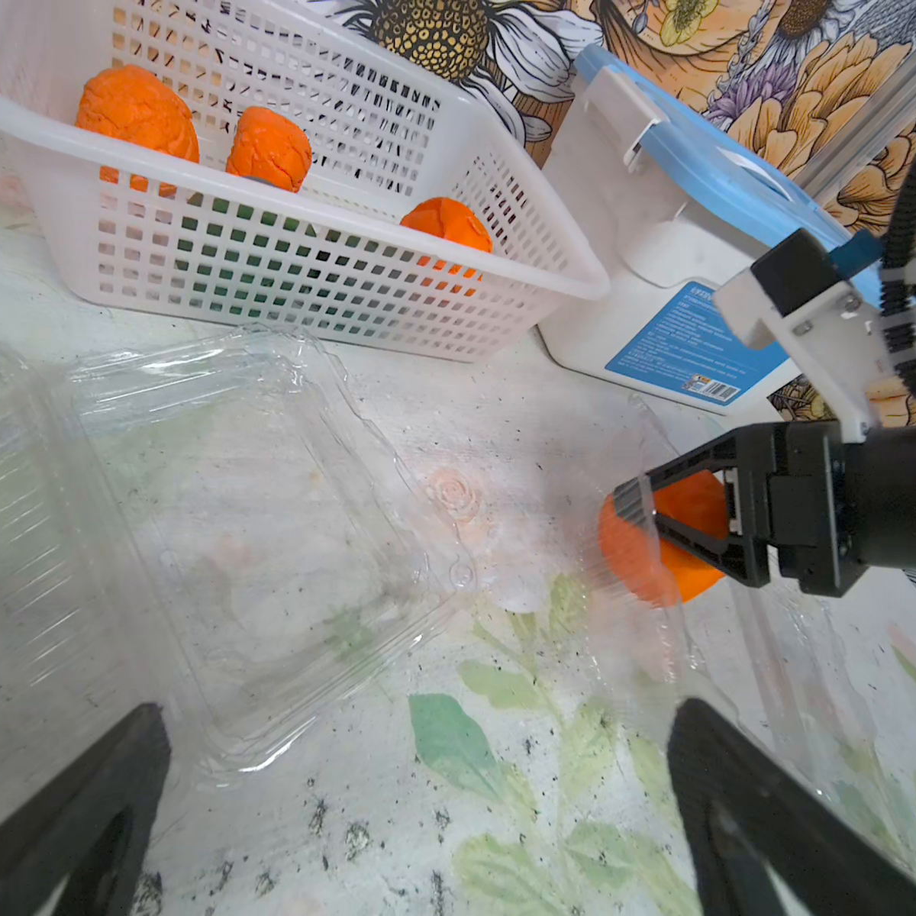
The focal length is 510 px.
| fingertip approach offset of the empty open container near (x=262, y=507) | 0.15m |
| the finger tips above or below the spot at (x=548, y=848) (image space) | above |
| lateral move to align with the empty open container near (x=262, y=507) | 0.08m left |
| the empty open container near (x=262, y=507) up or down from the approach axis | down |
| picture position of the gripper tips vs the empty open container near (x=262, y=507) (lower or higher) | lower |
